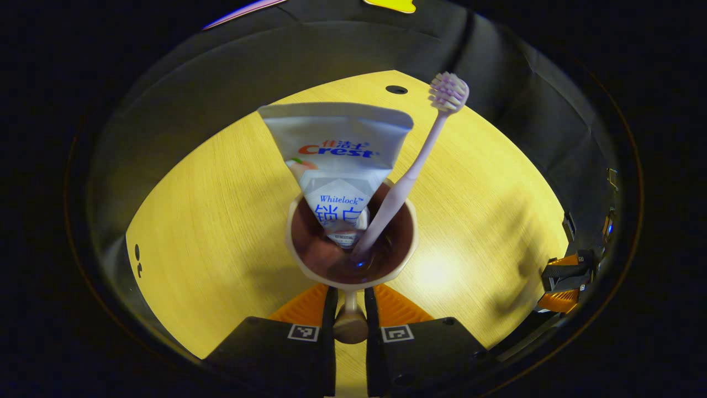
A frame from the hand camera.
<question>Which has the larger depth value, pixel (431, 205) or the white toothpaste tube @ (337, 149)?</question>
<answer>Pixel (431, 205)</answer>
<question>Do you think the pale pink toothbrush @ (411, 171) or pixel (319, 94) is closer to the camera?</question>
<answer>The pale pink toothbrush @ (411, 171)</answer>
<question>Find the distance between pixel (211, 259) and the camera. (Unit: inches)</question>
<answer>7.5 in</answer>
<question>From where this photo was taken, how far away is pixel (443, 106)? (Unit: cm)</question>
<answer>8.5 cm</answer>
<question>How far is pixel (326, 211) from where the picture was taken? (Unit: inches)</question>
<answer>3.4 in</answer>
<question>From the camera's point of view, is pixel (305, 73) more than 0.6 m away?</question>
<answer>Nope</answer>
